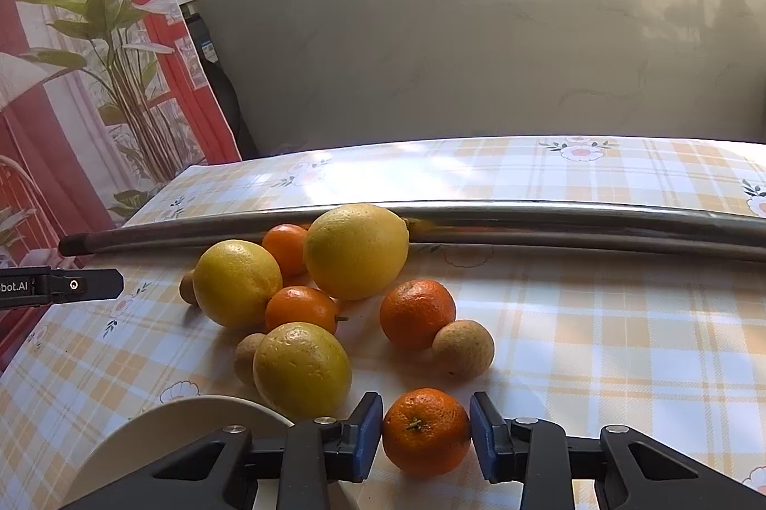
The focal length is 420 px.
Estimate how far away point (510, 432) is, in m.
0.102
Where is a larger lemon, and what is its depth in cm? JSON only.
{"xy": [356, 250], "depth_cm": 22.0}
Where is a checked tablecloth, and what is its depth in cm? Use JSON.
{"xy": [640, 351], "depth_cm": 18.3}
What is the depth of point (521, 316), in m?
0.217
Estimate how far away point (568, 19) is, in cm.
98.4
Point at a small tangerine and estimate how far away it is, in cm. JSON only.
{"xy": [426, 431], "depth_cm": 13.1}
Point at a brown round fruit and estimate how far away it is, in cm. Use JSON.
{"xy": [462, 349], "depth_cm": 18.3}
